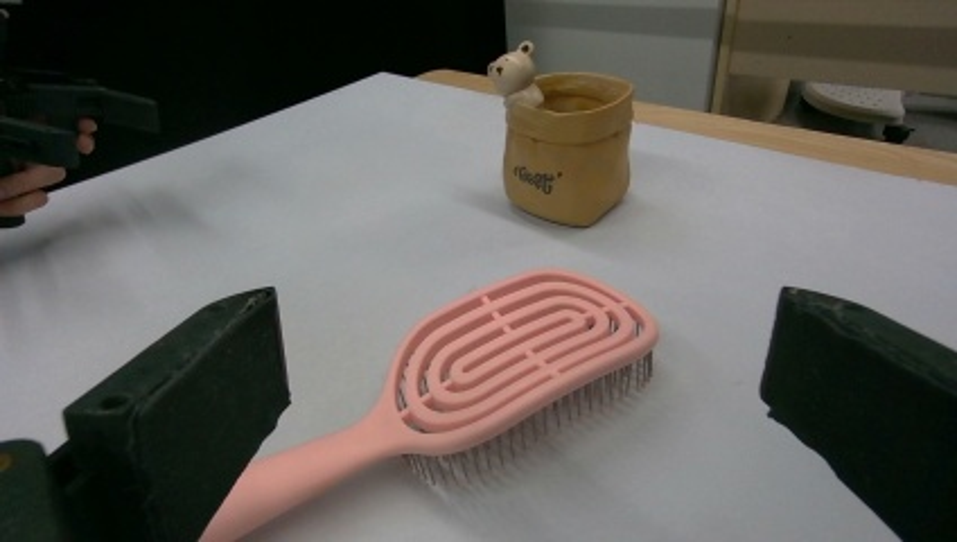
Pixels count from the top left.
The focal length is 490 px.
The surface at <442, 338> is 3 centimeters above the table.
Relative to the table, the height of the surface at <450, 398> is 3 centimeters.
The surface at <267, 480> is 3 centimeters above the table.
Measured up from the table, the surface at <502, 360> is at 3 centimeters.
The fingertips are 10 centimeters off the table.
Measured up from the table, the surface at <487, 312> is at 3 centimeters.
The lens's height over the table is 18 centimeters.
